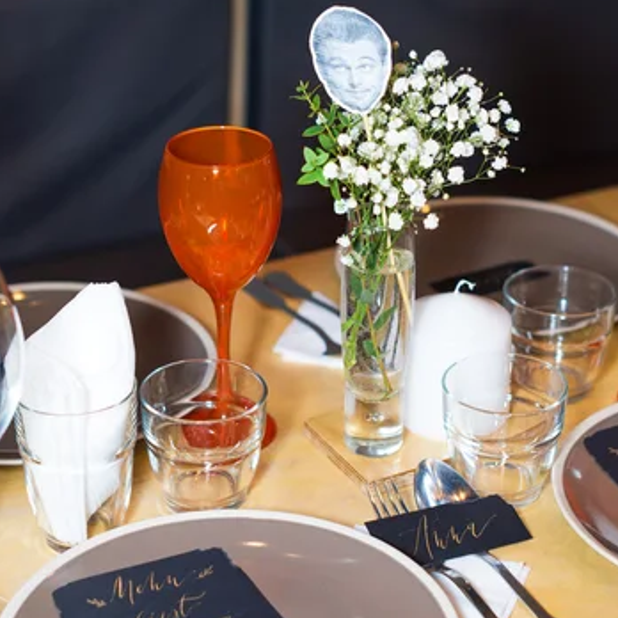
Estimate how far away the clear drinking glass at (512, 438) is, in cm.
113.9
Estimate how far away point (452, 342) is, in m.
1.207
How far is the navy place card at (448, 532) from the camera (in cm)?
105.1
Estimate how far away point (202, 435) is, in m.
1.099
